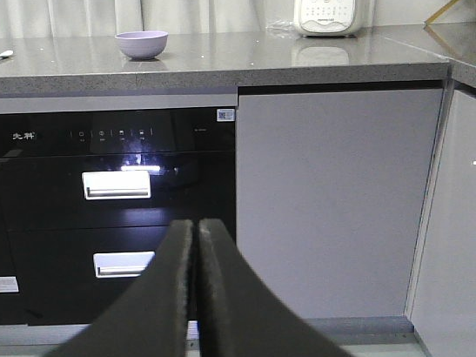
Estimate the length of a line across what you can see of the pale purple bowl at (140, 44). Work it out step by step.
True size ≈ 11.6 cm
Edges: (117, 44), (165, 44)
Apparent size = 165 − 117 = 48 px
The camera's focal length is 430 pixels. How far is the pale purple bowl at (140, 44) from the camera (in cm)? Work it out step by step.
Depth = focal length × true size ÷ apparent size = 430 × 11.6 ÷ 48 = 103.9 cm
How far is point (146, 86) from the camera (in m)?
0.957
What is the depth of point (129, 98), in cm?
98.4
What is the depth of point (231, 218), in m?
1.107
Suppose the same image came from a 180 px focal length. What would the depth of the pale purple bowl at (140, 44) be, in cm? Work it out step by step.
Depth = focal length × true size ÷ apparent size = 180 × 11.6 ÷ 48 = 43.5 cm
